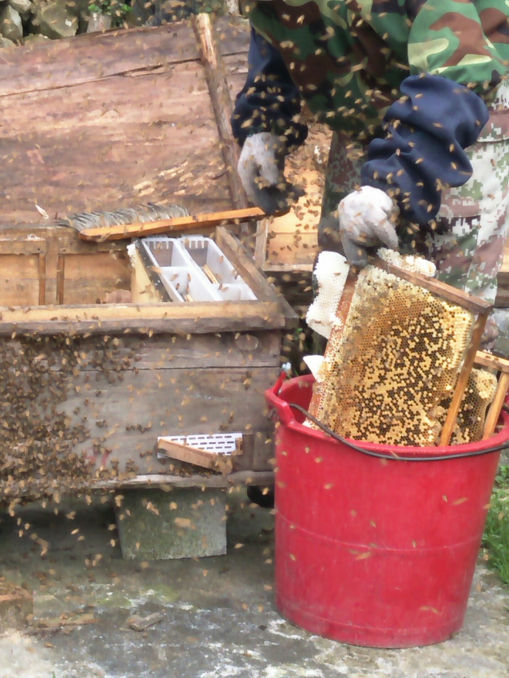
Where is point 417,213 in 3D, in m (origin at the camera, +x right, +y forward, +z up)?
(0.38, 2.24, 0.30)

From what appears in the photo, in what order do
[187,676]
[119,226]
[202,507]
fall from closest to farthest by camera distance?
[187,676] < [202,507] < [119,226]

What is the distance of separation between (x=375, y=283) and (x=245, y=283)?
0.76 m

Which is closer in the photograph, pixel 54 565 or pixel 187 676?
pixel 187 676

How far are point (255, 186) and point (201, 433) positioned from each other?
79 cm

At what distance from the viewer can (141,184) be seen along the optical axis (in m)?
4.24

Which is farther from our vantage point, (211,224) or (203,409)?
(211,224)

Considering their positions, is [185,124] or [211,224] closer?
[211,224]

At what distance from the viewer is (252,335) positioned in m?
2.74

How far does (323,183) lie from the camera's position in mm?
4106

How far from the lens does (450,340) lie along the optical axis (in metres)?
2.32

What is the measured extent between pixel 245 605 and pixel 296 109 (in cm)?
150

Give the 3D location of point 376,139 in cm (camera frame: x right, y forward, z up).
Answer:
(29, 226, 48)

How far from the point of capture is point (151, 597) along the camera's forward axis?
2.76 m

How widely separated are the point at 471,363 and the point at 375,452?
326 millimetres

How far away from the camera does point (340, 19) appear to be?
241 cm

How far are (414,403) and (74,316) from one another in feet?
3.14

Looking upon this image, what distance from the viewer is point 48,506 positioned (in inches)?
132

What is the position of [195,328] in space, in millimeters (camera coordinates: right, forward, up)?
(-167, 2679, 31)

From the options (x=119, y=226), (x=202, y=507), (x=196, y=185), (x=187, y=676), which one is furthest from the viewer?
(x=196, y=185)

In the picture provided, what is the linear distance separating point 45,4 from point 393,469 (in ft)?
22.9

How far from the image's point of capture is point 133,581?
113 inches

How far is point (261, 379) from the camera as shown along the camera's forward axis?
2771 millimetres
